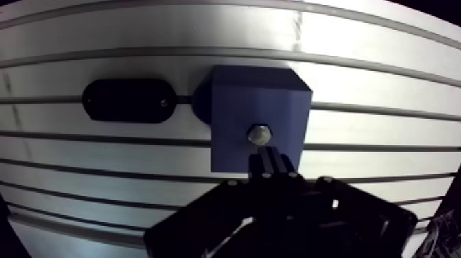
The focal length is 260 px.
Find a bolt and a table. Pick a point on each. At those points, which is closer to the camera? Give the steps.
Bolt: pixel (259, 135), depth ≈ 19.9 cm
Table: pixel (384, 78), depth ≈ 24.5 cm
Depths: 19.9 < 24.5
Closer to the camera: bolt
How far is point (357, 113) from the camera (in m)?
0.266
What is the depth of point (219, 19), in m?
0.226
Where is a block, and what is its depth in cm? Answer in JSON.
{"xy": [274, 99], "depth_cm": 18.9}
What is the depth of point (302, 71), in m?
0.247
